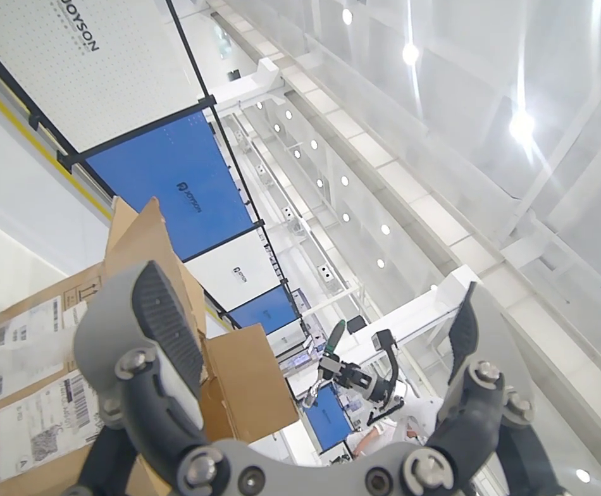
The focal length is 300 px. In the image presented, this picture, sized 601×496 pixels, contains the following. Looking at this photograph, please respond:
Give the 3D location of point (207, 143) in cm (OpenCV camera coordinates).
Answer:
(-79.0, -89.0, 265.8)

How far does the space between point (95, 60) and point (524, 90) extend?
4288mm

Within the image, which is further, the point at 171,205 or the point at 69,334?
the point at 171,205

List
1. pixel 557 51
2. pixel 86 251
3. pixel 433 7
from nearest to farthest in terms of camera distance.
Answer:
pixel 86 251
pixel 557 51
pixel 433 7

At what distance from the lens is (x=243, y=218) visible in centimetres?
348.8

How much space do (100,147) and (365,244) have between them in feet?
19.979

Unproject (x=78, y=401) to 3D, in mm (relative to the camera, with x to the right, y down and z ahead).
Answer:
(-226, 155, 294)

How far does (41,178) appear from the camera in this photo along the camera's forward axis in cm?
190.1

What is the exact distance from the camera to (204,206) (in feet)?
10.222

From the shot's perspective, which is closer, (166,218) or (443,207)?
(166,218)

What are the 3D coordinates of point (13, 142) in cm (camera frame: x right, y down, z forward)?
(-168.9, -62.5, 178.4)

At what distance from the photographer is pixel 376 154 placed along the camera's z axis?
20.069 ft

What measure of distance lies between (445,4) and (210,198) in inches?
155.09

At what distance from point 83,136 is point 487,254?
17.598 feet

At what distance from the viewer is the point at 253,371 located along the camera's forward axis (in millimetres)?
594

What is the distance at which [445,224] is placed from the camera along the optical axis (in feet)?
16.850

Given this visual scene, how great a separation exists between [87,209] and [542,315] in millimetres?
5701

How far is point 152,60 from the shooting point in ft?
6.762

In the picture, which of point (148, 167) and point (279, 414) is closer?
point (279, 414)

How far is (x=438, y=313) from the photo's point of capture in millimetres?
4990

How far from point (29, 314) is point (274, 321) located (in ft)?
16.742

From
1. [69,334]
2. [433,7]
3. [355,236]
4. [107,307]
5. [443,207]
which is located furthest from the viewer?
[355,236]

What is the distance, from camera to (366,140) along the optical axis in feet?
20.778
